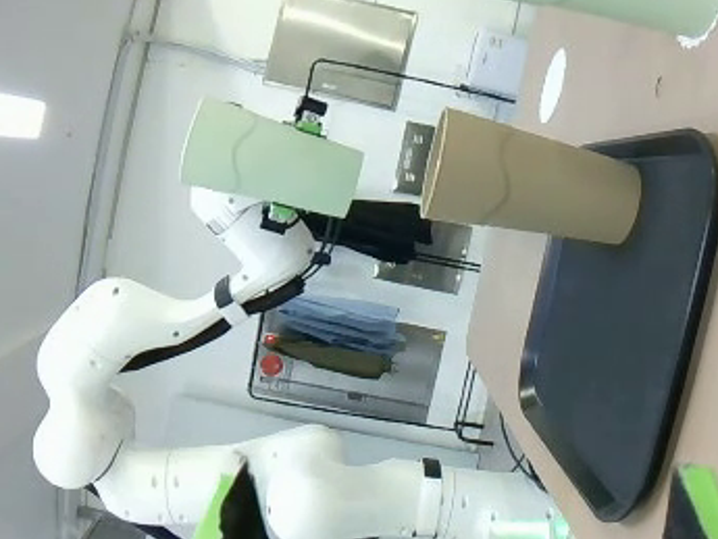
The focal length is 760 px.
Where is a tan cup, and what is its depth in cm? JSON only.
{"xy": [494, 173], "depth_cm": 53.1}
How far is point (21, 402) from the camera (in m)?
3.28
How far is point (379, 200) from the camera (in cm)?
408.1
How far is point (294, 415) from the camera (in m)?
4.30
